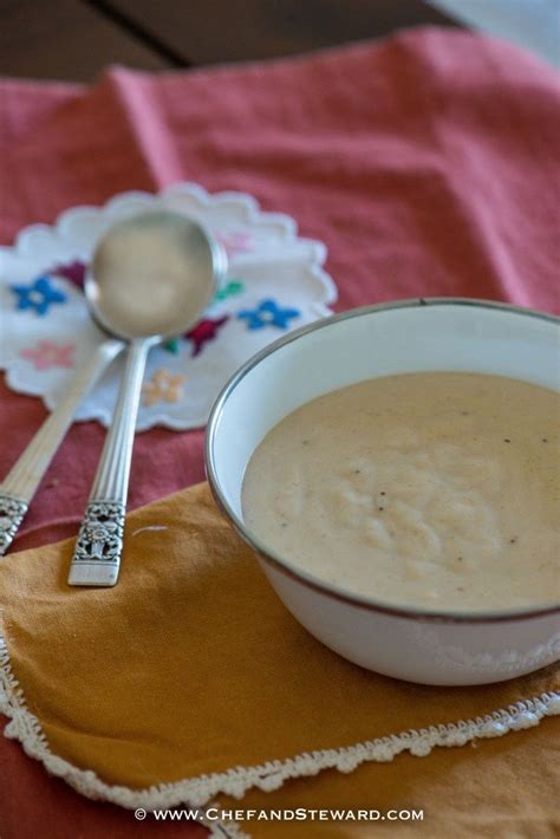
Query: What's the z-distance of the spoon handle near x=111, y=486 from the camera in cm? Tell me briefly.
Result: About 58.6cm.
